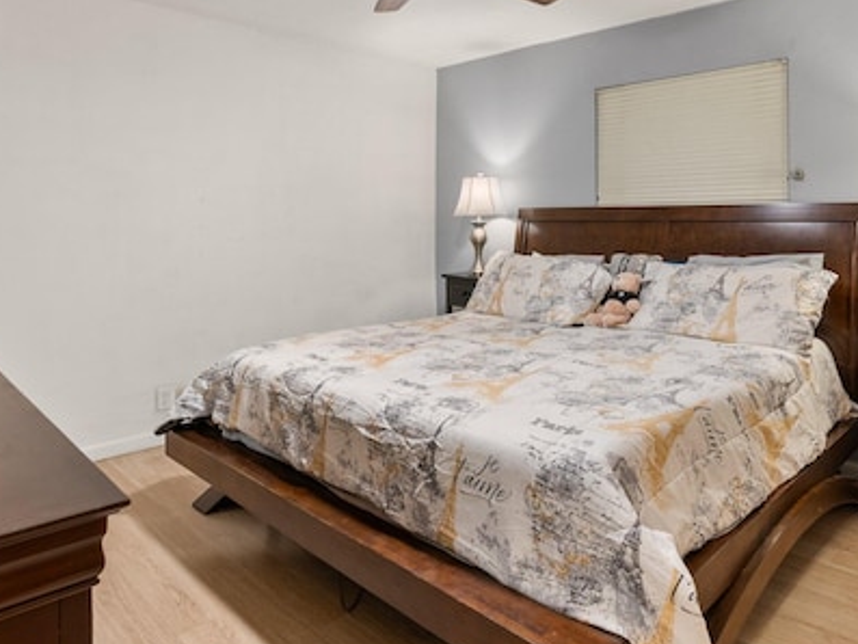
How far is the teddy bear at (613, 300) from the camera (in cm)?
334.6
